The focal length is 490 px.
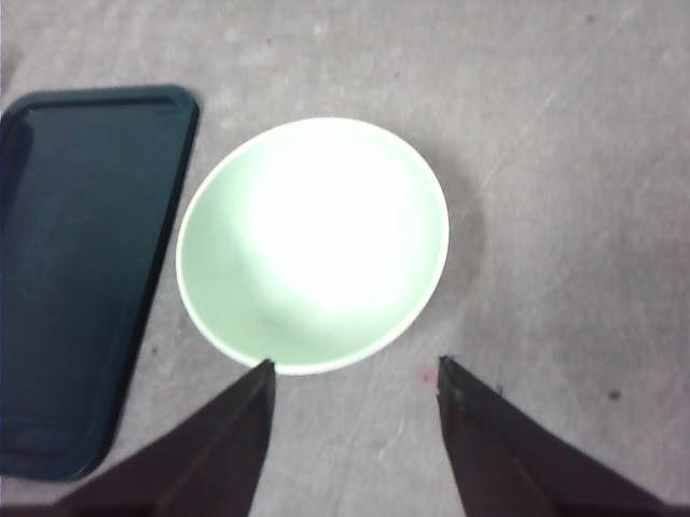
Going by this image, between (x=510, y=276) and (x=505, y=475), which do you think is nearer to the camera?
(x=505, y=475)

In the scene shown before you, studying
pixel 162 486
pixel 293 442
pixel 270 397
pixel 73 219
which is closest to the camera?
pixel 162 486

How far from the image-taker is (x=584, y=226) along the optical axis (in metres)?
0.273

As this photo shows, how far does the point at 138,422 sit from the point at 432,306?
17.7 cm

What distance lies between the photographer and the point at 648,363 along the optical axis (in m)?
0.241

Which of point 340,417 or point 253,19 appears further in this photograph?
point 253,19

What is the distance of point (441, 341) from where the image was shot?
0.263 meters

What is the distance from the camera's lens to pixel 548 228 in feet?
0.906

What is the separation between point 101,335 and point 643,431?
0.297 meters

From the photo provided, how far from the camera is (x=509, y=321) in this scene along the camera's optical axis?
0.261 metres

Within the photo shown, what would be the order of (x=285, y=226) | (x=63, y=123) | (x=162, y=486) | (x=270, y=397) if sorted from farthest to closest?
(x=63, y=123) → (x=285, y=226) → (x=270, y=397) → (x=162, y=486)

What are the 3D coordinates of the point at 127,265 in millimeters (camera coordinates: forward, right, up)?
(312, -144, -5)

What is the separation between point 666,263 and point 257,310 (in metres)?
0.222

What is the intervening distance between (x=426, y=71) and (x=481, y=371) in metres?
0.204

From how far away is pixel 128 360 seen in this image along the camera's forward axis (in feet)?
0.940

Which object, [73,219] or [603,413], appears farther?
[73,219]

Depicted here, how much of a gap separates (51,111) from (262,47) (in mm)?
171

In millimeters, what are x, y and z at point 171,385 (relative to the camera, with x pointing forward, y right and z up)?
(281, -104, -73)

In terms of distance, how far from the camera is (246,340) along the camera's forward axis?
0.241m

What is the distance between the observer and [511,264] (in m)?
0.272

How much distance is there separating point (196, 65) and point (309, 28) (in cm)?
9.1

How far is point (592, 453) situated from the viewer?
9.07 inches

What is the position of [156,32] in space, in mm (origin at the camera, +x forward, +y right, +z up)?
(398, -160, 182)
